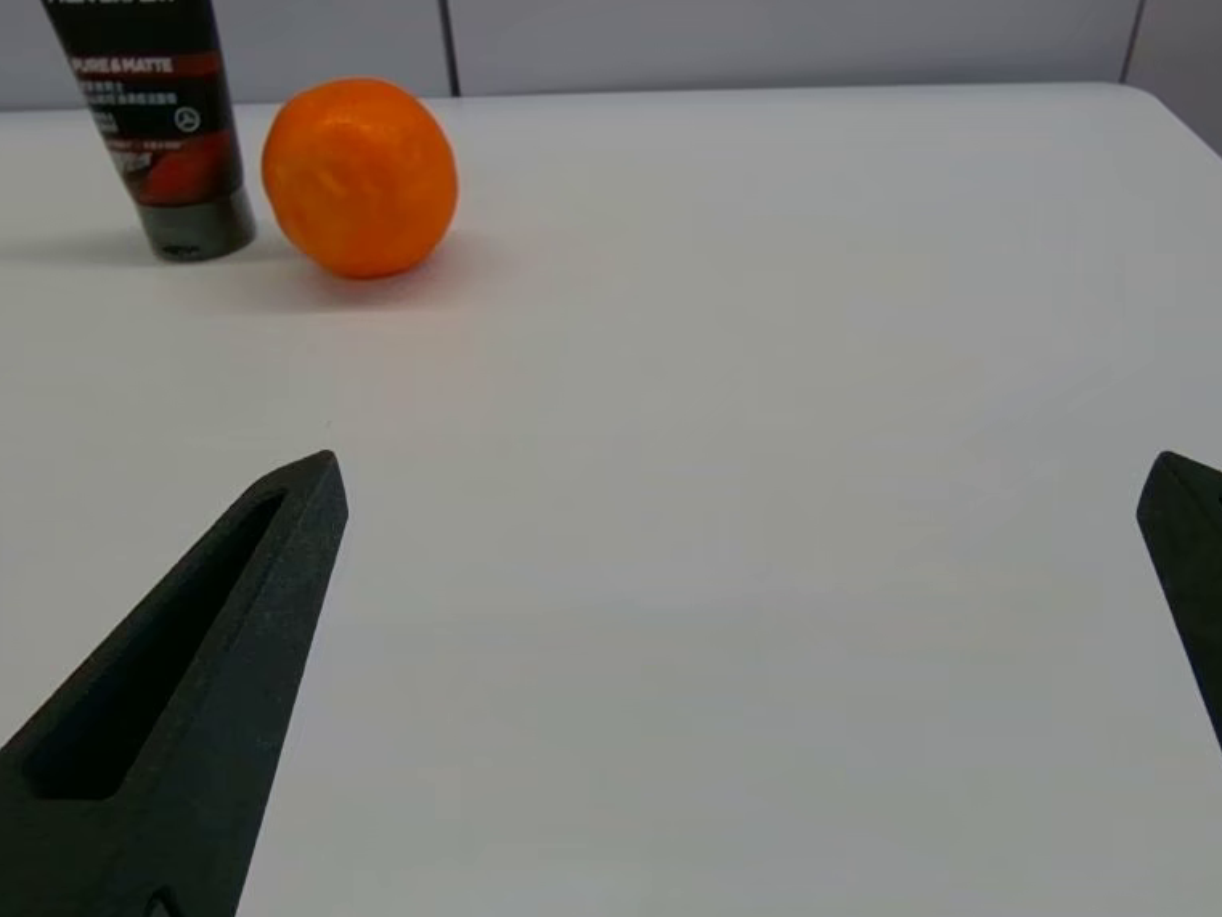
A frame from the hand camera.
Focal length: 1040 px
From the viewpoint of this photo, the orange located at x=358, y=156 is 38.3cm away.
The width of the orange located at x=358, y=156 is 7.3cm.
